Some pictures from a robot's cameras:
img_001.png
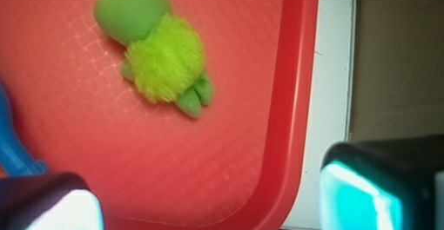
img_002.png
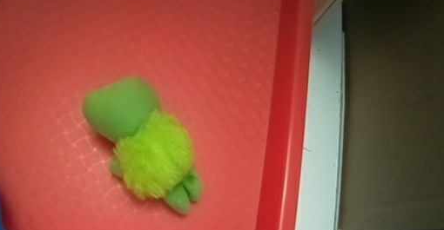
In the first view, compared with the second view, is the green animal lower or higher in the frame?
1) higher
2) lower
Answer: 1
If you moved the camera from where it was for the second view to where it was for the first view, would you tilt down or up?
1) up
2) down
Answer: 2
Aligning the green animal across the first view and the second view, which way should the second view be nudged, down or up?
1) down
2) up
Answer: 2
